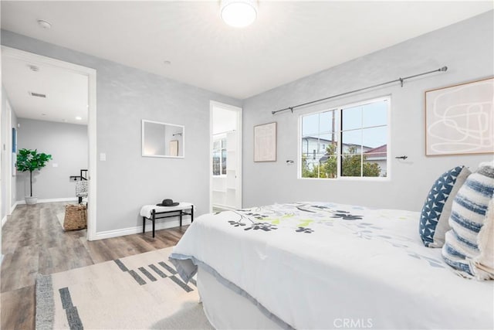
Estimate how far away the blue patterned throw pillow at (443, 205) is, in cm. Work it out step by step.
Endpoints: (458, 166), (427, 247)
Real size ~ 37.1 cm
Size in the image = sqrt((458 - 427)**2 + (247 - 166)**2) = 87 px
Focal length ~ 240 px
Depth = focal length * real size / size in the image = 240 * 37.1 / 87 = 102.3 cm
